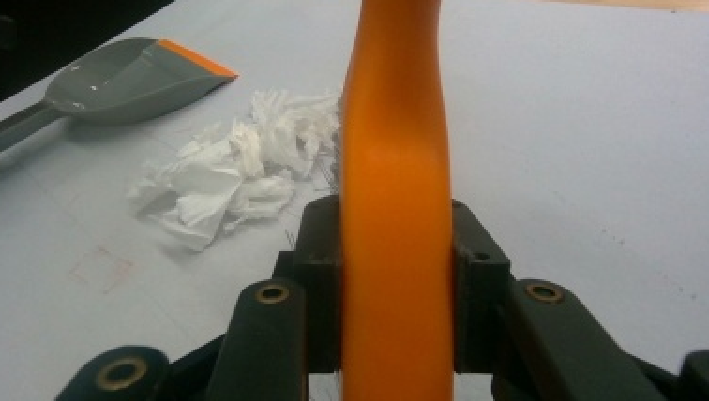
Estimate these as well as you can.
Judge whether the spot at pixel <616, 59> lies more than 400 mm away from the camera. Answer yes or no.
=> no
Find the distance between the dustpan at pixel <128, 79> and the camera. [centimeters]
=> approx. 44.6 cm
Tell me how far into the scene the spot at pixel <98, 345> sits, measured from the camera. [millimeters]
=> approx. 222 mm
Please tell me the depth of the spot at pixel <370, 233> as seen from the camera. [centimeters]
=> approx. 8.1 cm
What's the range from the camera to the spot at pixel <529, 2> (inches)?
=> approx. 14.7 in
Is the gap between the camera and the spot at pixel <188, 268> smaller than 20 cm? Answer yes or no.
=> no
